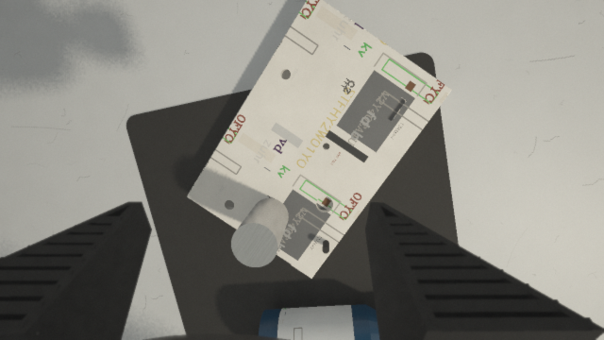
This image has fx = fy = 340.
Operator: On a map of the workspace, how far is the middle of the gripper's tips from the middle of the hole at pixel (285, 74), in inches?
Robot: 2.2 in
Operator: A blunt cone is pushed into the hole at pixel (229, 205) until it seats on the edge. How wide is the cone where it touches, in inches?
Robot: 0.3 in
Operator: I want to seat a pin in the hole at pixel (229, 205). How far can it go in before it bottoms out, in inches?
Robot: 0.3 in
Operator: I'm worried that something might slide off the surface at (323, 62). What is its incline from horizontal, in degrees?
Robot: 0°
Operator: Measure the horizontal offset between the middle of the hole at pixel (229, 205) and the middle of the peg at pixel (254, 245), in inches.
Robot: 1.4 in
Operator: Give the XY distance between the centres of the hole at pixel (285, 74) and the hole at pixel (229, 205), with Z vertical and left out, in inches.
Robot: 4.4 in
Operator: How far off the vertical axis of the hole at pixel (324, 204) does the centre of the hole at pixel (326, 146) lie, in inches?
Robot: 1.8 in
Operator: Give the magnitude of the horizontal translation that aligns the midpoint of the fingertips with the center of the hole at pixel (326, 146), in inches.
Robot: 0.7 in
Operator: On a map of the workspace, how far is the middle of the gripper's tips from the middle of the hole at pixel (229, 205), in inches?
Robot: 3.0 in
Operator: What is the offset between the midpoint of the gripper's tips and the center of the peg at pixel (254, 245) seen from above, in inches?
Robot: 2.5 in
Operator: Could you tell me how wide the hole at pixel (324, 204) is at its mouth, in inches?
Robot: 0.5 in
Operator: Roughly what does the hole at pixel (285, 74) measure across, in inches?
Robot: 0.3 in
